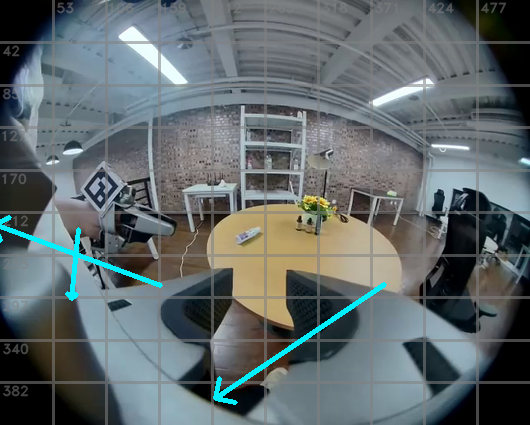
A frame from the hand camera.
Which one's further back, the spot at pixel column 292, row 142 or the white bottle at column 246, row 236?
spot at pixel column 292, row 142

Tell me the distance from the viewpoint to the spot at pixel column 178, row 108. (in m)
1.96

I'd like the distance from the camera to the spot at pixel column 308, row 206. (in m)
0.65

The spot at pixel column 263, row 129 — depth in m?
2.25

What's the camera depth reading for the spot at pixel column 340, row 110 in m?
2.12

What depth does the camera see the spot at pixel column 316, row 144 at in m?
2.39

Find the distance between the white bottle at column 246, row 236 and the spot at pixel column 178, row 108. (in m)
3.19

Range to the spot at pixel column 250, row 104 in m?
2.09

